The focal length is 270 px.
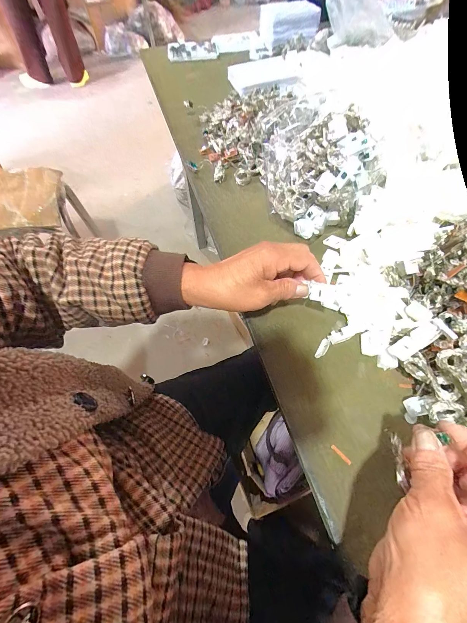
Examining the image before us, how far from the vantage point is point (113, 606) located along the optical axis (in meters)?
0.142

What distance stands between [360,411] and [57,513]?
0.881ft

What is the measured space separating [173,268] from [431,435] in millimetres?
274

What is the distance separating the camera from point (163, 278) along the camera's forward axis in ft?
0.941

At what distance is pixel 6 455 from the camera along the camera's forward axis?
0.139 m

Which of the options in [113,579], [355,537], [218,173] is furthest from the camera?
[218,173]

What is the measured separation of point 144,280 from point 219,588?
13.26 inches

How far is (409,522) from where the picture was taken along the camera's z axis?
0.164 metres

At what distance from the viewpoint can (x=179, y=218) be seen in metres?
1.422

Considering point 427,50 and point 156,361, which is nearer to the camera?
point 427,50

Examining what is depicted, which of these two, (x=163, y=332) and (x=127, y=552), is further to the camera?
(x=163, y=332)

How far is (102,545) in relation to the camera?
157mm

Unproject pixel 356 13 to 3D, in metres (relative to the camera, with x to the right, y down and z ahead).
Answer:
(0.262, -0.633, 0.589)

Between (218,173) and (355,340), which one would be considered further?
(218,173)

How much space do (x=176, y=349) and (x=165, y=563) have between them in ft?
2.950

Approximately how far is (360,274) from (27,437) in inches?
14.09

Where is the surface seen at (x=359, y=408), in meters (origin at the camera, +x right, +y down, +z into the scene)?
(0.134, 0.104, 0.287)

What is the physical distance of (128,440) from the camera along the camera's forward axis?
1.043ft

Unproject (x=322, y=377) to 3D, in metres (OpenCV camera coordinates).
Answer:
(0.099, 0.075, 0.303)

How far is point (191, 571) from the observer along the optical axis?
26.5cm

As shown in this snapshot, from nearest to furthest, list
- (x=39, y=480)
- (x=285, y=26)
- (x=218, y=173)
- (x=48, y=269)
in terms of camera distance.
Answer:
1. (x=39, y=480)
2. (x=48, y=269)
3. (x=218, y=173)
4. (x=285, y=26)

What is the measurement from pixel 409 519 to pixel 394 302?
217 millimetres

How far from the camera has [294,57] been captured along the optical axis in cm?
66.8
